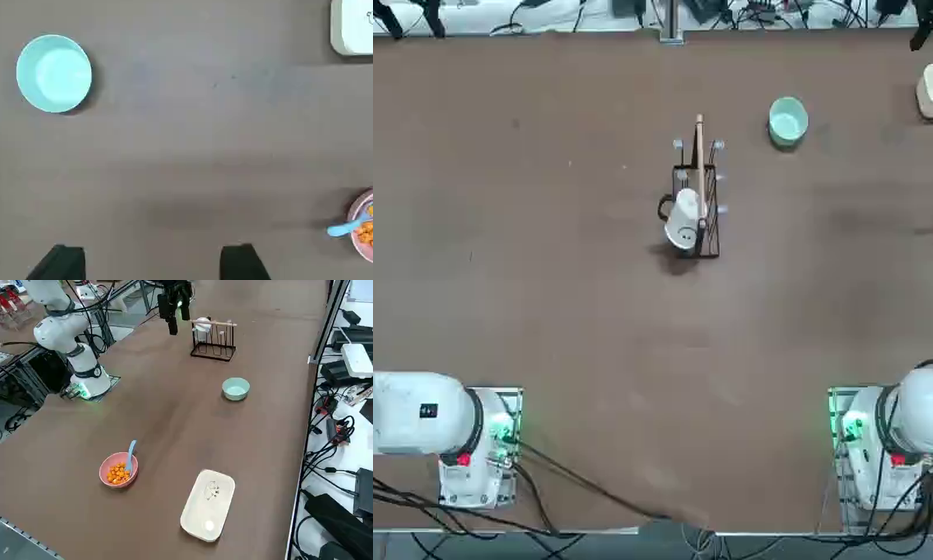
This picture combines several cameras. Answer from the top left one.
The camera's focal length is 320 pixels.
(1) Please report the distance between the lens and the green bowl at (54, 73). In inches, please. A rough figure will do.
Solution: 21 inches
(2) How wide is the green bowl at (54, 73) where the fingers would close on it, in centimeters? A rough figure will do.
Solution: 12 centimeters
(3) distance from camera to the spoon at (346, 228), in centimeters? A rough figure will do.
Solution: 49 centimeters
